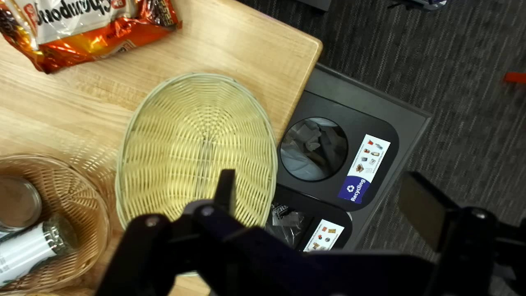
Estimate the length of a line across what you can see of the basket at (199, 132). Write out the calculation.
Real span ≈ 15.9 cm
Edge pixels: (120, 150), (275, 149)
Span in the image = √((275 - 120)² + (150 - 149)²) = 155 px
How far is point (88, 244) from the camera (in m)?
0.365
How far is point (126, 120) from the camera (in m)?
0.353
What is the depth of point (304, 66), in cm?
34.2
